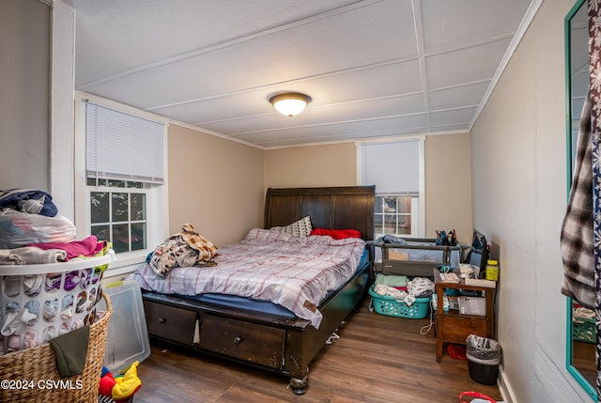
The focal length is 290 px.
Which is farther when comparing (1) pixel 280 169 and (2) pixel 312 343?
(1) pixel 280 169

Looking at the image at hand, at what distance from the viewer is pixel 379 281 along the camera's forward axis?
3791 mm

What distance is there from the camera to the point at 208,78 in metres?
2.35

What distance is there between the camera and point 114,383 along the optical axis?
4.81 feet

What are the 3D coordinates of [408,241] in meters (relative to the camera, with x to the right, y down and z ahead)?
(1.58, 0.59, 4.27)

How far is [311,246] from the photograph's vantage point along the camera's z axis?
13.3 ft

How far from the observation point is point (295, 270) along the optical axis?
2.66m

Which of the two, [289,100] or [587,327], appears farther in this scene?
[289,100]

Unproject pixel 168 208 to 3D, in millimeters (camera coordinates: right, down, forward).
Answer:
(-1560, 78, 3443)

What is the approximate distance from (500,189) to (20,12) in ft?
10.1

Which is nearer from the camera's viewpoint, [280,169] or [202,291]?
[202,291]

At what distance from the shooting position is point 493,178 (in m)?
2.55

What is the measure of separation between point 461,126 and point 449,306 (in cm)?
249

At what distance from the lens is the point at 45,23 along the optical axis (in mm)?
1365

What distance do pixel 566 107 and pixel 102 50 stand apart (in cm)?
258

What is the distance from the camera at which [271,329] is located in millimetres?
2166

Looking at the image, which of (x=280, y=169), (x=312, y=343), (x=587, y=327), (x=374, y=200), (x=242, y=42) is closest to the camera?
(x=587, y=327)

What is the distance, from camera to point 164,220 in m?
3.39

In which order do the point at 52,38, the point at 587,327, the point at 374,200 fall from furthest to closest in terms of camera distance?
the point at 374,200 > the point at 52,38 > the point at 587,327

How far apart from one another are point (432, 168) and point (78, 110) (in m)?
4.29

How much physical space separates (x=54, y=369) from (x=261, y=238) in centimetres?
362

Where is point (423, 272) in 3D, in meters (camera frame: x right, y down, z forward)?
(1.52, 0.88, 3.57)

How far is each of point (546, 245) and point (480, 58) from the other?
140 centimetres
